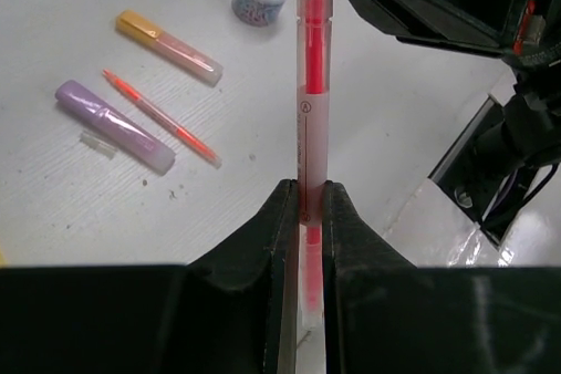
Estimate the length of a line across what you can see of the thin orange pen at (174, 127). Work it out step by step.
Real span ~ 14.6 cm
Edge pixels: (103, 72), (220, 164)
Span in the image = sqrt((220 - 103)**2 + (164 - 72)**2) = 149 px
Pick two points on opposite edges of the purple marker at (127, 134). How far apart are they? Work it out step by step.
Real span ~ 12.0 cm
Edge pixels: (60, 87), (171, 165)
Span in the image = sqrt((171 - 60)**2 + (165 - 87)**2) = 136 px
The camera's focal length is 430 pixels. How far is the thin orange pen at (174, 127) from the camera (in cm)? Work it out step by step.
Depth = focal length * real span / span in the image = 430 * 14.6 / 149 = 42.1 cm
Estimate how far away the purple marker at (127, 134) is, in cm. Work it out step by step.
Depth = focal length * real span / span in the image = 430 * 12.0 / 136 = 37.9 cm
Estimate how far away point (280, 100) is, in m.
0.500
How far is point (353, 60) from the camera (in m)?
0.572
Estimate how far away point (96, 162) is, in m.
0.390
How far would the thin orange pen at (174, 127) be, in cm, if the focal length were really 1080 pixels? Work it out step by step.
Depth = focal length * real span / span in the image = 1080 * 14.6 / 149 = 105.8 cm
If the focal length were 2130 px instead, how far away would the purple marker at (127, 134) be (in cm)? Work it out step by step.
Depth = focal length * real span / span in the image = 2130 * 12.0 / 136 = 187.9 cm
